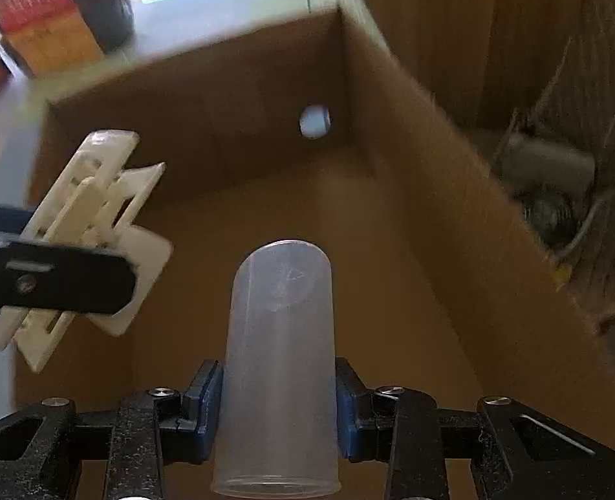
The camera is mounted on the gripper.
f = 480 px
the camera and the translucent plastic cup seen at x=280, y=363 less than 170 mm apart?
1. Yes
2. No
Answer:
1
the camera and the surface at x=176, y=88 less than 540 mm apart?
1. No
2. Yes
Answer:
2
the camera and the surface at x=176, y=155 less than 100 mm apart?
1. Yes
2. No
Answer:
2
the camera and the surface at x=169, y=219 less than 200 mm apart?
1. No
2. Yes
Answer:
1
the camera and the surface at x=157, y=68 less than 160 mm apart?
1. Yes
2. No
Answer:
2
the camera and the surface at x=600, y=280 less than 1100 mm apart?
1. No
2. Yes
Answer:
2
